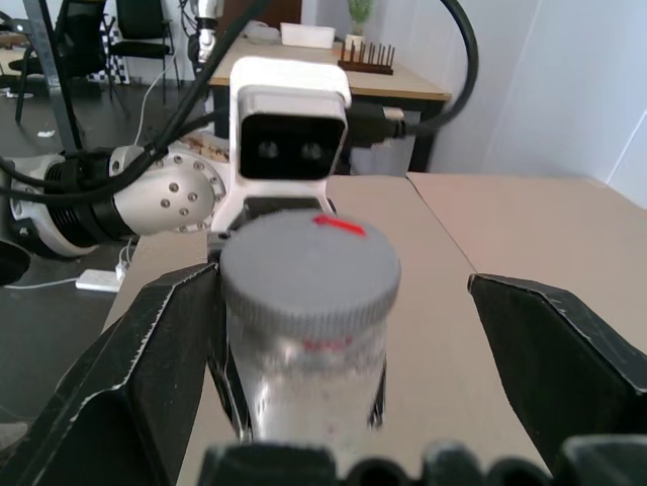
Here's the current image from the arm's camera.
closer one (the point at (289, 199), the point at (204, 348)):
point at (204, 348)
more distant of the point at (559, 420) / the point at (205, 79):
point at (205, 79)
viewer distance to the point at (345, 348) (m):
0.091
camera range to the point at (626, 422) (m):
0.059
camera depth of the point at (160, 320) (m):
0.067
real distance the point at (559, 420) to the point at (289, 199) (m):
0.134
